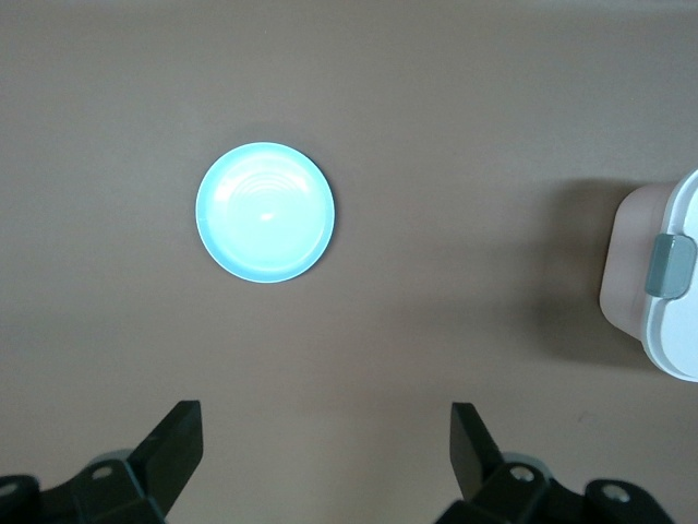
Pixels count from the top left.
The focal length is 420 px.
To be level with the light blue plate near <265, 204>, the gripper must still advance 17 inches.
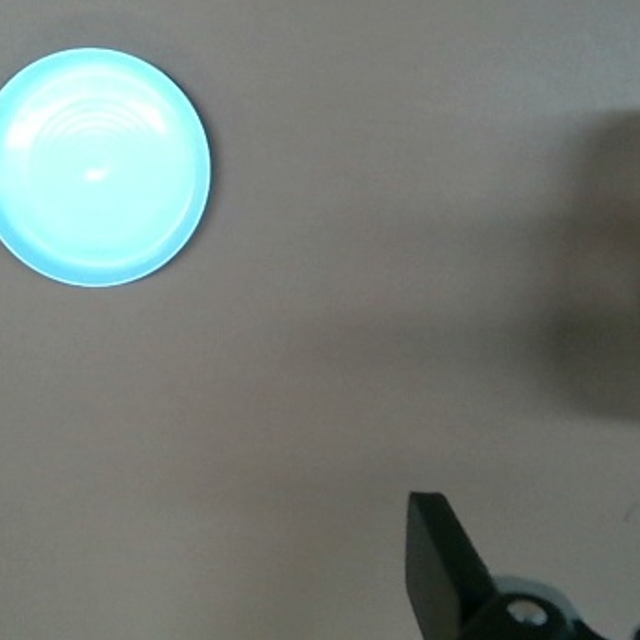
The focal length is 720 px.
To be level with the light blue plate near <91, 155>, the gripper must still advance 16 inches.
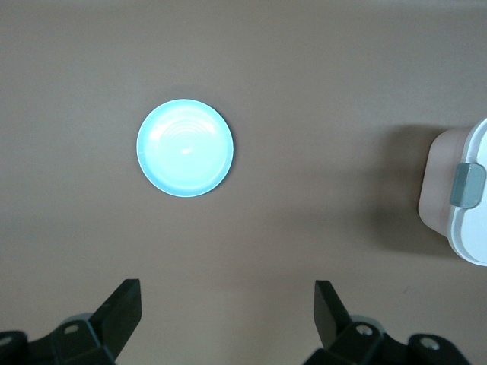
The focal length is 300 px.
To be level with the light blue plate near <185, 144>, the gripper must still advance 17 inches.
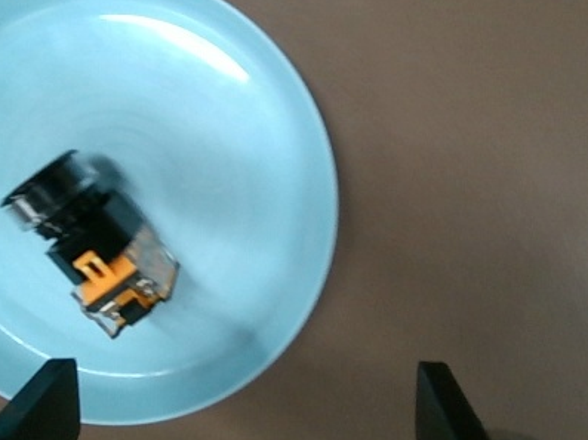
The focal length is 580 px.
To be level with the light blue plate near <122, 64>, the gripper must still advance 3 inches.
